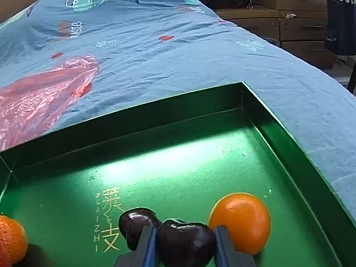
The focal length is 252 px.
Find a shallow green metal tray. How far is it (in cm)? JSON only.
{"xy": [292, 166], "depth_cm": 18.2}
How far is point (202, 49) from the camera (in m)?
0.47
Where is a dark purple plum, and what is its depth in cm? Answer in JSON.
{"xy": [187, 245], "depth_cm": 10.9}
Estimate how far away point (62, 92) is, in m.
0.38
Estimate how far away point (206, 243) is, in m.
0.11
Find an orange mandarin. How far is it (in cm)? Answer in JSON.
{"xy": [240, 222], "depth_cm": 13.4}
